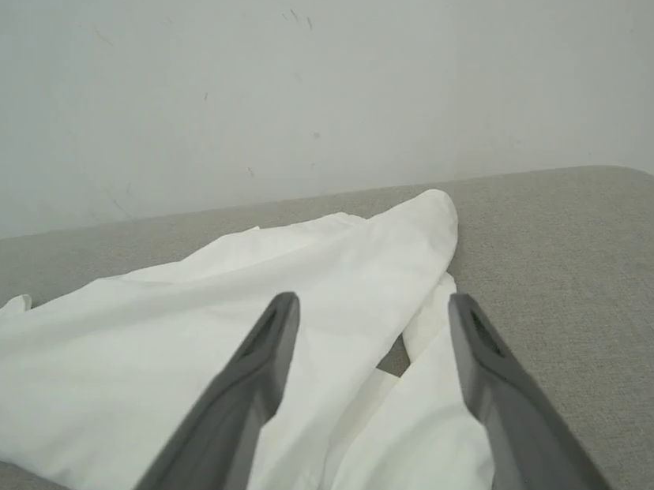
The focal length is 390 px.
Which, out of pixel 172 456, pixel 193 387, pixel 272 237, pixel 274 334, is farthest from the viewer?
pixel 272 237

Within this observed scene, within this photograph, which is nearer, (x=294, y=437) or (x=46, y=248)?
(x=294, y=437)

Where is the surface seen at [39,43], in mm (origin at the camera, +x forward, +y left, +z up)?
(606, 414, 291)

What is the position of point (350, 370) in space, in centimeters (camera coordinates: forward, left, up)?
(23.0, -1.4, -7.5)

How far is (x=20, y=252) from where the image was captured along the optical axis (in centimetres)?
55.1

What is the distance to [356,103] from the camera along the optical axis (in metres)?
0.594

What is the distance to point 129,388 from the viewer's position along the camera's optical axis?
0.267 meters

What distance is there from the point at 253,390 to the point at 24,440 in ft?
0.857

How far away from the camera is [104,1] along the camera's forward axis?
22.10 inches

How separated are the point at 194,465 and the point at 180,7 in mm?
630

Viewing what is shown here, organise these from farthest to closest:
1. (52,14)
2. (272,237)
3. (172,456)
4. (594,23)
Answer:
1. (52,14)
2. (594,23)
3. (272,237)
4. (172,456)

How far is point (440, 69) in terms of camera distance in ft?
1.795

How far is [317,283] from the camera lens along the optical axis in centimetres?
30.4

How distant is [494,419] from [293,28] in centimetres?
58.3

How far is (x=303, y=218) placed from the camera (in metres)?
0.456

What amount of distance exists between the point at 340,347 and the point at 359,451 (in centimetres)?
6.6

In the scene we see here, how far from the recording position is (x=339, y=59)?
0.561 metres

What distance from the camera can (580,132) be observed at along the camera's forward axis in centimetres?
56.7

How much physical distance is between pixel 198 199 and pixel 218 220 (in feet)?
0.823

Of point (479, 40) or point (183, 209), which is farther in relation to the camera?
point (183, 209)

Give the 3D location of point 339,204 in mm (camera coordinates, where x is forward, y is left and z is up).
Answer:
(480, -16, 49)

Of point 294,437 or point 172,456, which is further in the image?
point 294,437

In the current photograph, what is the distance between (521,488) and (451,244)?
272 mm
